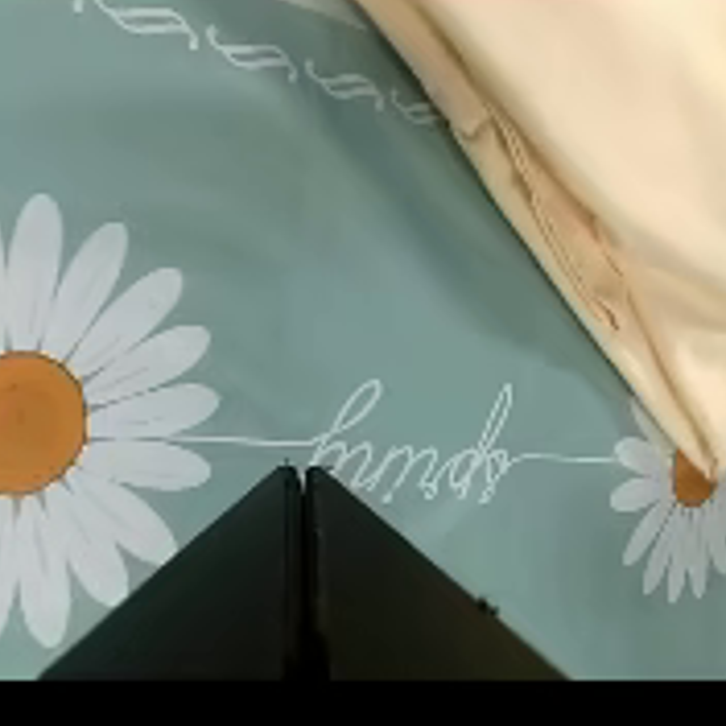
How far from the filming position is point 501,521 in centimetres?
37.6

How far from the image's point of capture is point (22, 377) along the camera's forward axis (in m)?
0.255

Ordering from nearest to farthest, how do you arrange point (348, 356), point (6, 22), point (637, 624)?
point (6, 22) → point (348, 356) → point (637, 624)

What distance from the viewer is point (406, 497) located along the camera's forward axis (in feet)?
1.131

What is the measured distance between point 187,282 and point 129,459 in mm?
53

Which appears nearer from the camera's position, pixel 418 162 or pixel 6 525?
pixel 6 525

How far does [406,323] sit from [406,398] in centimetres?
2.6

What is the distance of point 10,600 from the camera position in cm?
25.8

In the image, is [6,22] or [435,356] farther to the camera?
[435,356]

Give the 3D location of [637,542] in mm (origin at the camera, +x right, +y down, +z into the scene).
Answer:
(117, 77, 431)

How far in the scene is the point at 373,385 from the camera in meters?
0.331

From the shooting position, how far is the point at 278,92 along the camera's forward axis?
297mm

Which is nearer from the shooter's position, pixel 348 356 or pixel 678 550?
pixel 348 356

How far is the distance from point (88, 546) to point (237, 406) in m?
0.060

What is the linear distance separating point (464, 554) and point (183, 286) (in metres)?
0.152

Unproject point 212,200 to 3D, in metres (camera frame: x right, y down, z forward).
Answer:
(-0.044, -0.047, 0.286)

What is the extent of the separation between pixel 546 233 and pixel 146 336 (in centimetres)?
16.4

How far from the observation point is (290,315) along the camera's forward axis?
307mm

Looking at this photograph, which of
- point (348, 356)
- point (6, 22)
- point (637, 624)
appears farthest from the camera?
point (637, 624)

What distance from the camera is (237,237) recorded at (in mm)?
292

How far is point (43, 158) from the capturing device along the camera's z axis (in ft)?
0.830

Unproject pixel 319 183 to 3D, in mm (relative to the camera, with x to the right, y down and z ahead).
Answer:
(-14, -56, 309)

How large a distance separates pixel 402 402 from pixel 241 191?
0.094m
